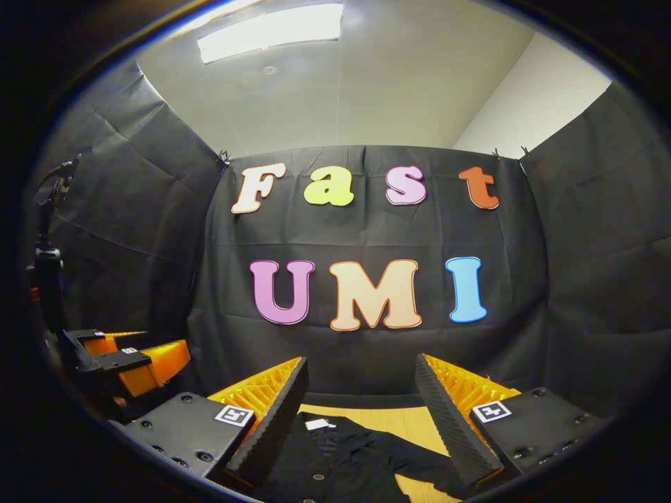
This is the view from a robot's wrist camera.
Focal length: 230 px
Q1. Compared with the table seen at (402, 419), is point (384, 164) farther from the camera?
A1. Yes

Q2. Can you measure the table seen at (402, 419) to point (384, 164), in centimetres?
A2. 125.6 centimetres

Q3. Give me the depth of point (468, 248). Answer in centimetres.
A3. 86.8 centimetres

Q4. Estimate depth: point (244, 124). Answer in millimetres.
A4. 2057 millimetres

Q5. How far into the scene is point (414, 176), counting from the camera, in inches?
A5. 40.9 inches

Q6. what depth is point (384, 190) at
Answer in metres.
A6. 1.035 metres

